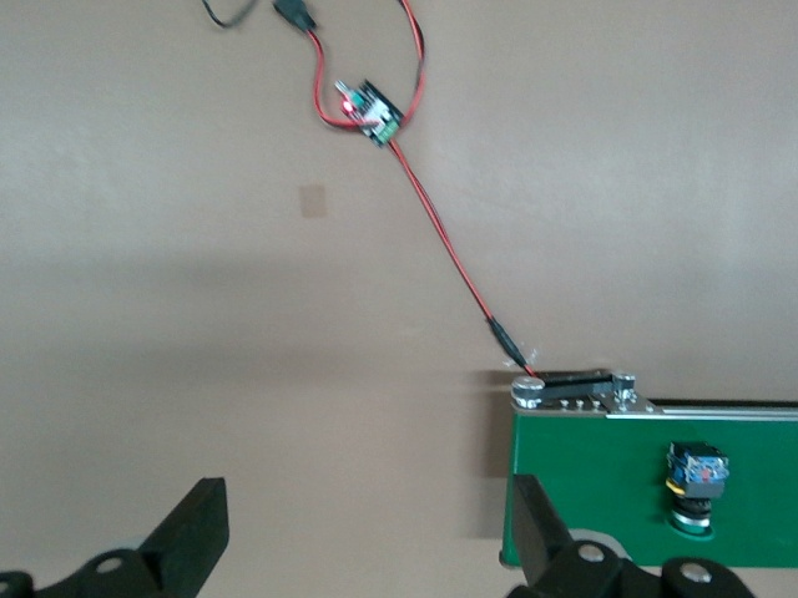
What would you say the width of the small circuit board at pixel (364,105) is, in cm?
~3.5 cm.
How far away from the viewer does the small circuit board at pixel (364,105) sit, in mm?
~425 mm.
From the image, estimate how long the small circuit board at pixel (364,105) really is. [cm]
~6.6 cm.
